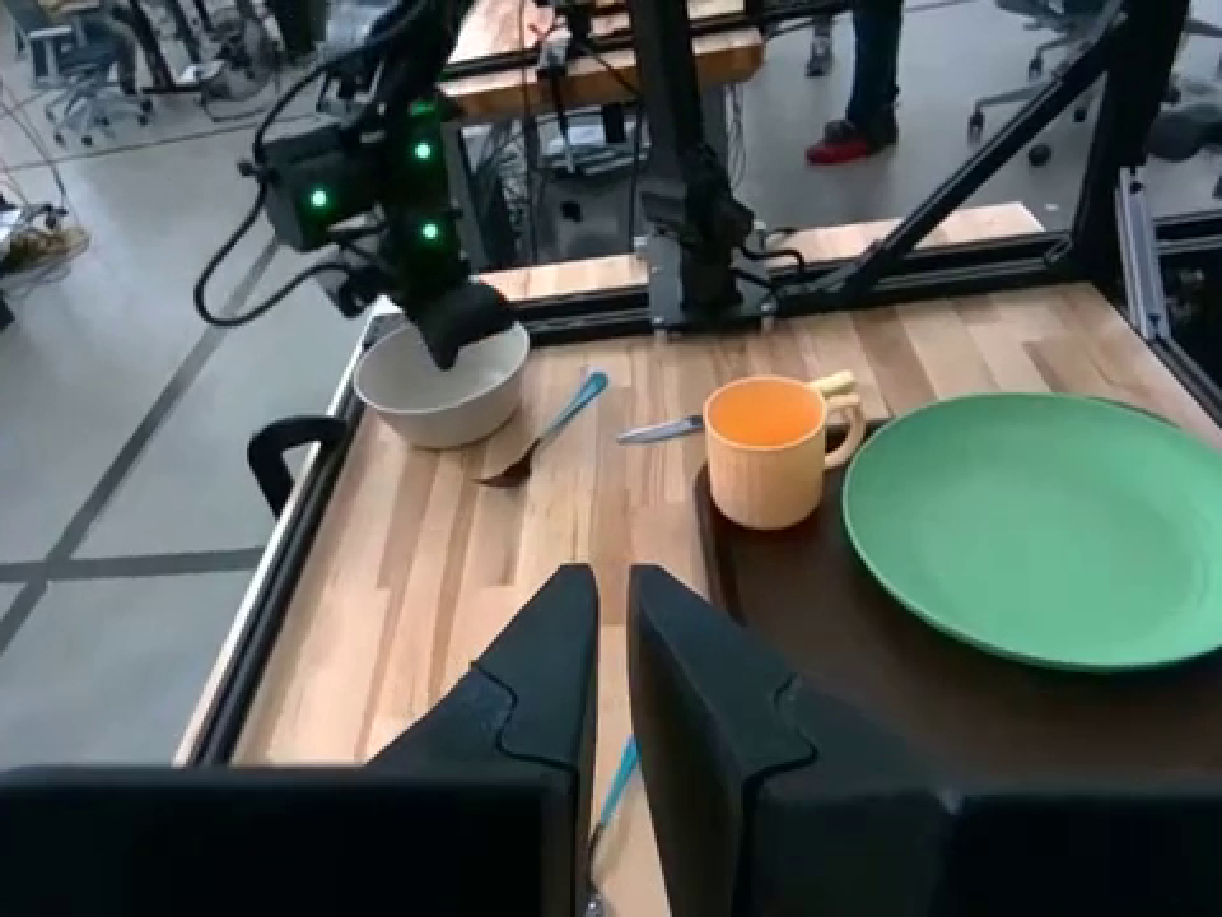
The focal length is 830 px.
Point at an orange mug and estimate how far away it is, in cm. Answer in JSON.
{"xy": [770, 411], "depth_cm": 63.2}
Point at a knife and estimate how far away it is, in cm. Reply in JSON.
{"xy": [668, 431], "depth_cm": 74.5}
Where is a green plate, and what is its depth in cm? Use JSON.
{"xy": [1057, 526], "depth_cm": 57.7}
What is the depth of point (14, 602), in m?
2.080
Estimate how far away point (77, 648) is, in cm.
190.7
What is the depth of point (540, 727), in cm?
6.5
